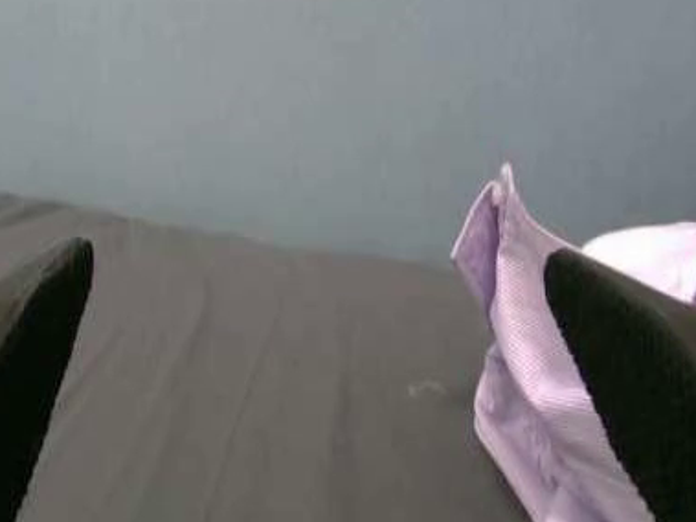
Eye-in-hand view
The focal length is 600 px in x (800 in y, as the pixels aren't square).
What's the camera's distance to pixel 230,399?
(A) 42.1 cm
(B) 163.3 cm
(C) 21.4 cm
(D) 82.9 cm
A
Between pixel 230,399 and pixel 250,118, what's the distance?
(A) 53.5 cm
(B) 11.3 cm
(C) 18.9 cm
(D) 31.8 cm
D
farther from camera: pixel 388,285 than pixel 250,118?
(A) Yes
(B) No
B
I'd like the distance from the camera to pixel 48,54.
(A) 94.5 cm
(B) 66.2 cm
B
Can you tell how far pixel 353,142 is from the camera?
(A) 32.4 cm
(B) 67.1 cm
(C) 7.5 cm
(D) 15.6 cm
B
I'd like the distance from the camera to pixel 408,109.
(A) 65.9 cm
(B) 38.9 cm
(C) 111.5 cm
A
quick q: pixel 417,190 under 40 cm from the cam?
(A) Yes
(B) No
B
